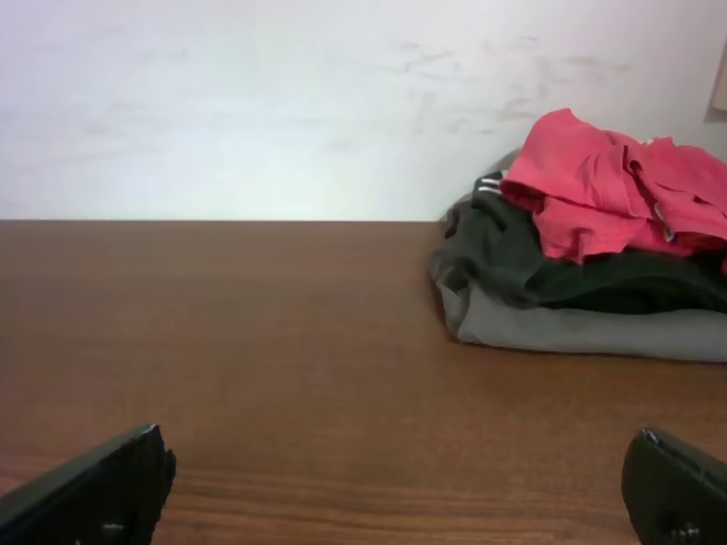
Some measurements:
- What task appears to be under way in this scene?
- The task seems to involve handling or folding clothes on a table.
- Who is nearer to the camera, the point at 597,24 or the red T-shirt at 629,191? Reply in plain English.
- The red T-shirt at 629,191, by the look of it.
- Which of these is closer to the viewer: the black shirt at 553,265 or the point at 358,262? Reply in plain English.
- It's the black shirt at 553,265.
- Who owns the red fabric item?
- The photo cannot show that.
- The point at 352,47 or the grey garment at 597,327: which one is farther away from the camera? Reply in plain English.
- The point at 352,47 is deeper.
- how far apart the grey garment at 597,327 and the black shirt at 553,265
Reply in plain English.
- About 0.058 m.
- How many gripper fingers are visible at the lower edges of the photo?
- Two gripper fingers.
